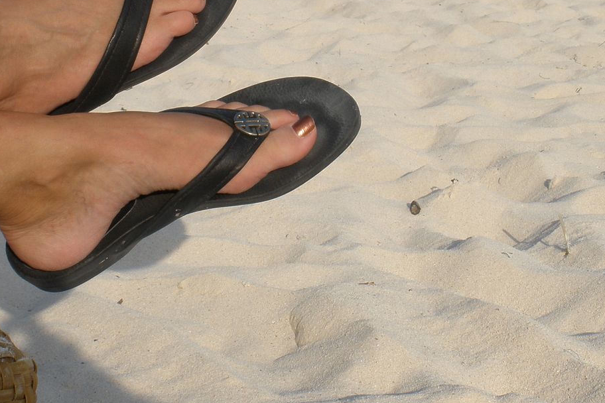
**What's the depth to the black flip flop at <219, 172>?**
81.0cm

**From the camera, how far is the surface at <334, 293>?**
81.6cm

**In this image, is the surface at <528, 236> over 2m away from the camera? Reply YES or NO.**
NO

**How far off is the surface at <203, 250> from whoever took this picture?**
89.3cm

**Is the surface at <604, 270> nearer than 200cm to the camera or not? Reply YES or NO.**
YES

